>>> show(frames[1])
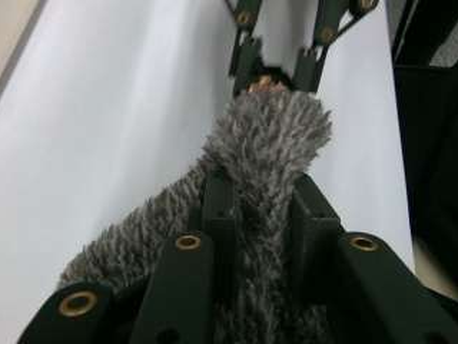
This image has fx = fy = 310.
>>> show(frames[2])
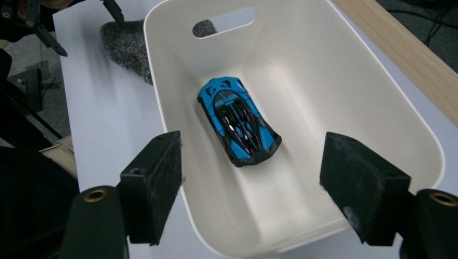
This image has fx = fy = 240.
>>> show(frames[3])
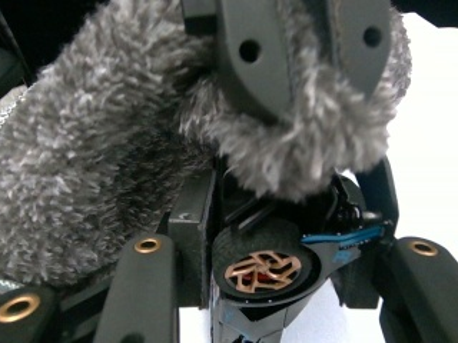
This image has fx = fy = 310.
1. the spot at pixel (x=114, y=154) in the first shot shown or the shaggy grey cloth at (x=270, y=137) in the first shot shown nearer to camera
The shaggy grey cloth at (x=270, y=137) in the first shot shown
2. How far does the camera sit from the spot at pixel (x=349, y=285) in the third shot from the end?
6.4 cm
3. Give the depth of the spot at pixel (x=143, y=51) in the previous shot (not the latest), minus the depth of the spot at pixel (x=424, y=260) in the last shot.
27.2 cm
